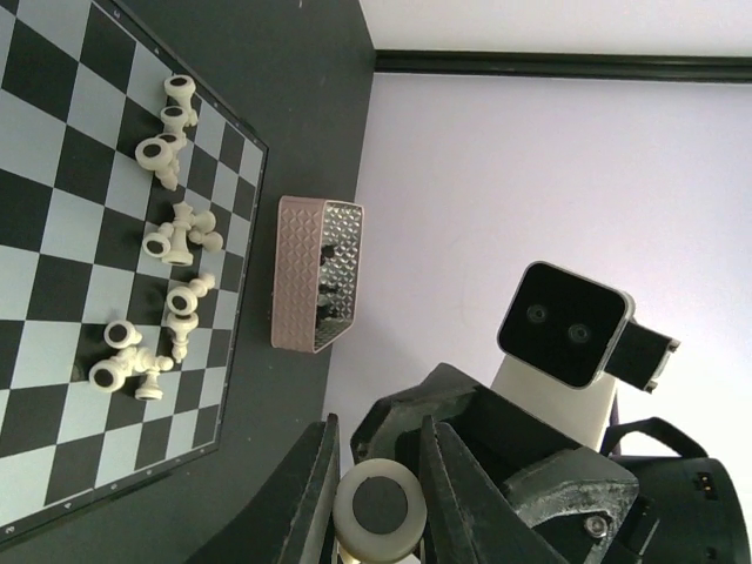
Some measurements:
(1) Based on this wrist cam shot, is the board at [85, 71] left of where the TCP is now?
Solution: Yes
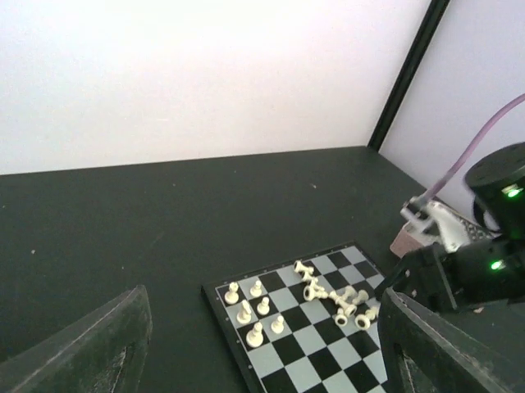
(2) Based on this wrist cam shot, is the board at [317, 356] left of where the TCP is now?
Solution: No
